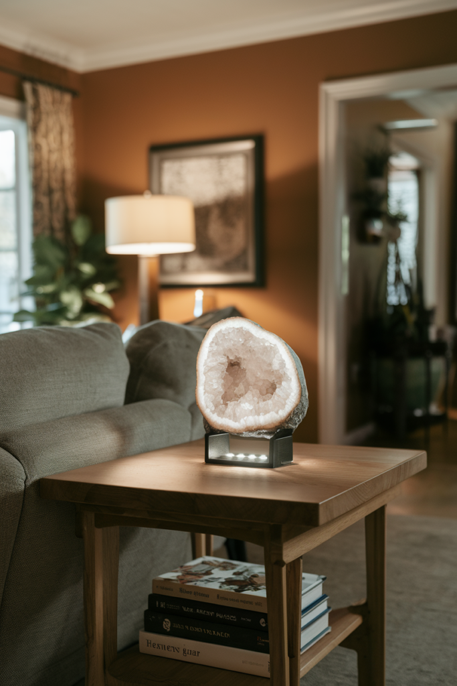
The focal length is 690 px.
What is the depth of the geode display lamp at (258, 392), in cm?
131.6
